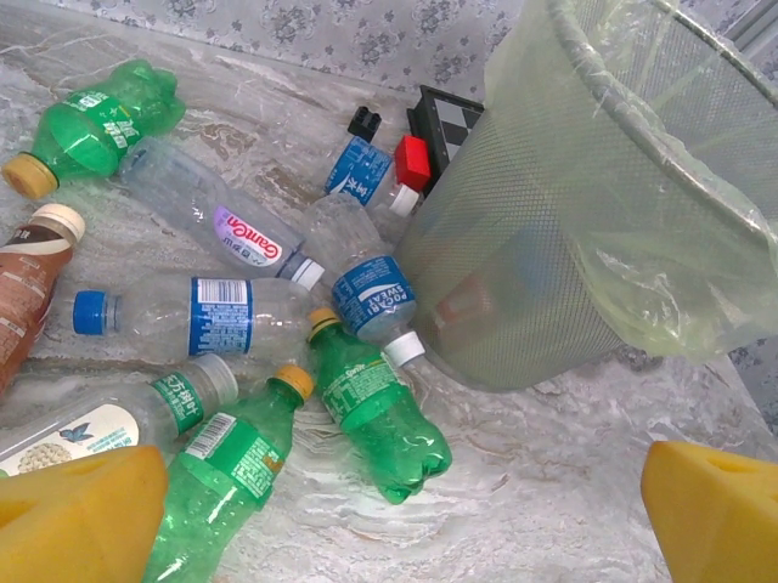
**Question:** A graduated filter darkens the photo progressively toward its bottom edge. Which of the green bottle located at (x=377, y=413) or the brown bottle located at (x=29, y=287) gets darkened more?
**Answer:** the green bottle

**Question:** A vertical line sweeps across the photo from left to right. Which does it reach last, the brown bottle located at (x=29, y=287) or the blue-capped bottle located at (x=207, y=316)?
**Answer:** the blue-capped bottle

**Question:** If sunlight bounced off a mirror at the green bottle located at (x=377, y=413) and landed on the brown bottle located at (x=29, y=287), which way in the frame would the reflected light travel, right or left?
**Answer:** left

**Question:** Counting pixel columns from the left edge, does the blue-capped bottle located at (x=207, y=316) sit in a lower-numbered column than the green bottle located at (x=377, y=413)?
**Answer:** yes

